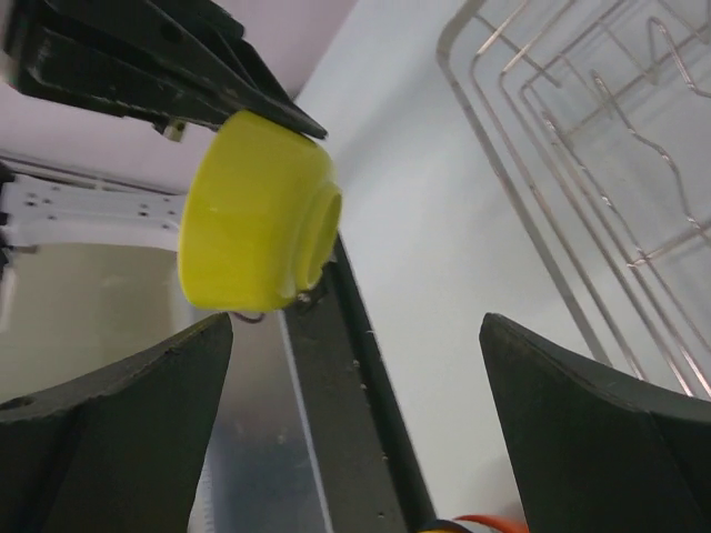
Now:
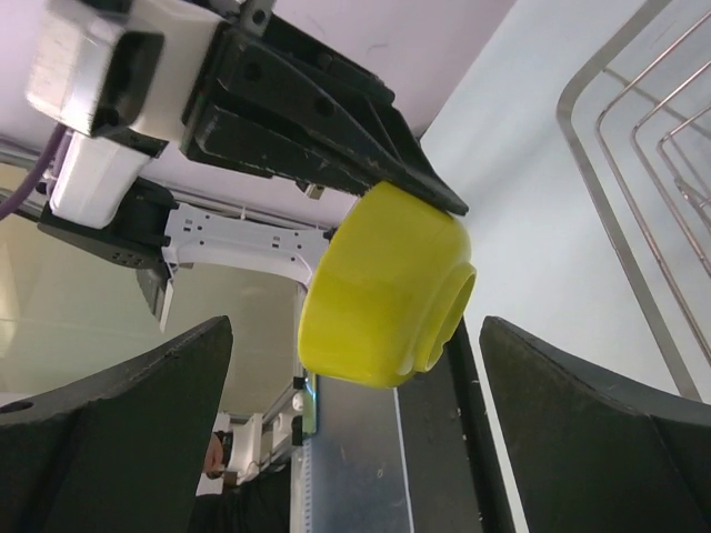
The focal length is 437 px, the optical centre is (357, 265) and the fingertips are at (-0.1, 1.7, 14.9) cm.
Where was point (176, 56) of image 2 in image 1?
out of view
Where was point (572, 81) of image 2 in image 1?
[449, 24]
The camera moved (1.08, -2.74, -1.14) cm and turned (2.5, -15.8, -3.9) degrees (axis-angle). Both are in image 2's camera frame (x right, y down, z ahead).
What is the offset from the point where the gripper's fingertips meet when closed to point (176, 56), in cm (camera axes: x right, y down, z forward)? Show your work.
Match in image 1: out of view, so can't triangulate
Estimated depth ~ 17.7 cm
Right of the camera ~ -7.4 cm
Down from the camera ~ -8.6 cm
From the fingertips = (right, down, depth) - fingertips = (-7.4, -8.6, 17.7) - (-0.1, 1.7, 14.9) = (-7.3, -10.3, 2.8) cm
Would closing now pinch that exact spot? no
